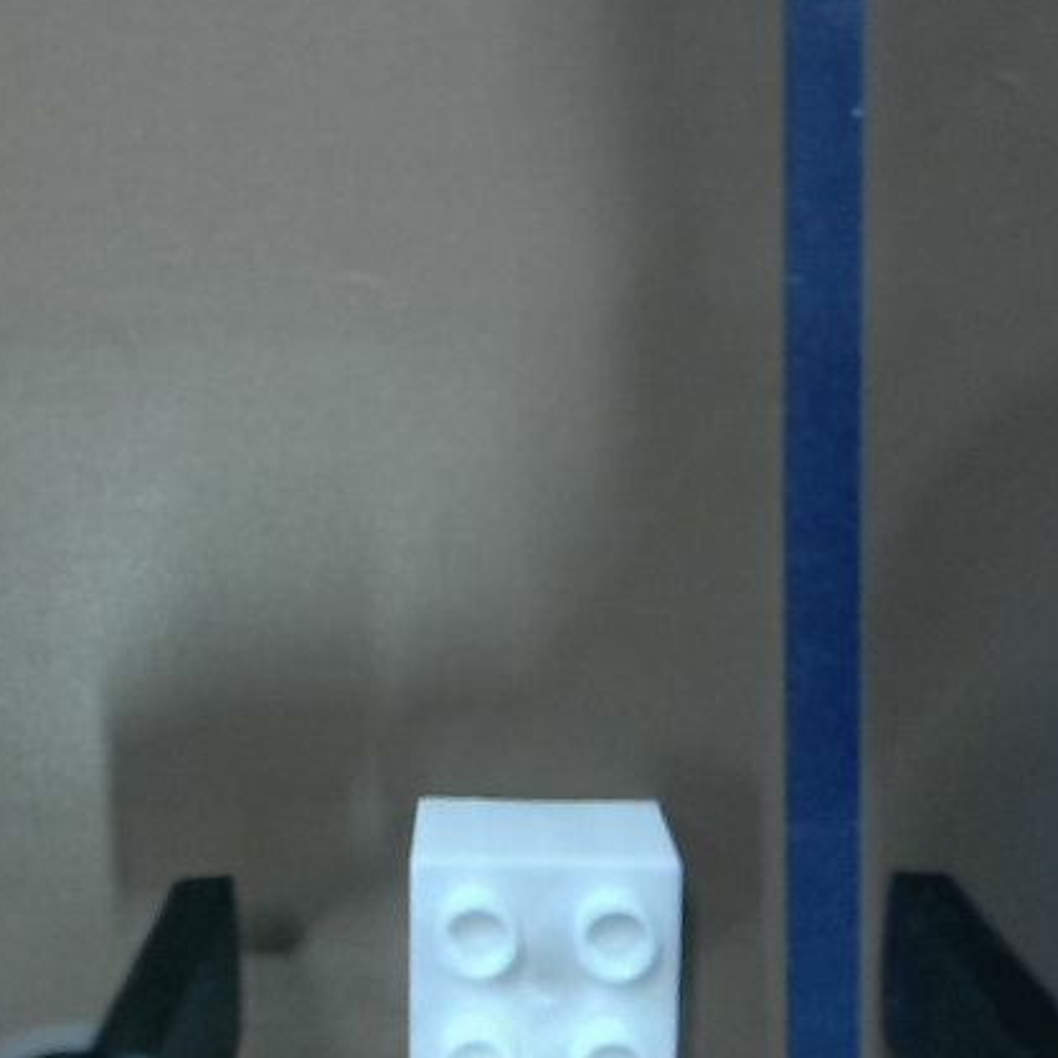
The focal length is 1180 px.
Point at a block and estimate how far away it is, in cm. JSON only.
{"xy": [541, 901], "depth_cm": 14.2}
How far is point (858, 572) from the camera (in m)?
0.161
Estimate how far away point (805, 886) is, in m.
0.165
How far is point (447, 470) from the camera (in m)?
0.159
